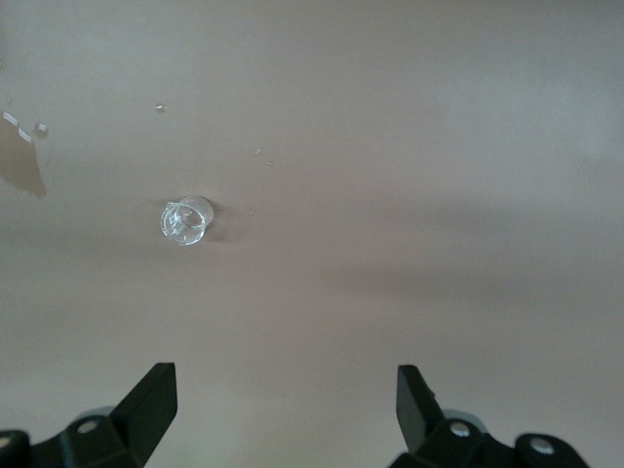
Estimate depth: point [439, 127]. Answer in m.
0.452 meters
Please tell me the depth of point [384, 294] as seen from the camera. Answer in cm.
51.5 centimeters
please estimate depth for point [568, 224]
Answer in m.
0.490 meters
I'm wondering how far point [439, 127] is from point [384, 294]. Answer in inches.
8.9 inches
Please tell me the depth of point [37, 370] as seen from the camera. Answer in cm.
54.3 centimeters
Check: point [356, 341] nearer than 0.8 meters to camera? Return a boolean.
True
